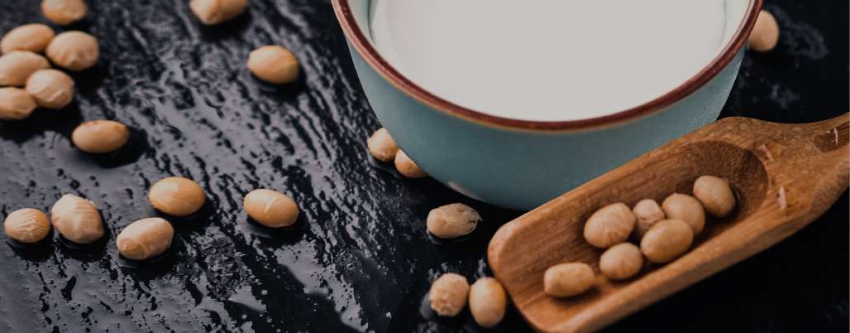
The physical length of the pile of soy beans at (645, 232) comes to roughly 3 cm.
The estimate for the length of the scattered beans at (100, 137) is 1 cm.
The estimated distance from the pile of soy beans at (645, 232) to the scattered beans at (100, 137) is 10 cm.
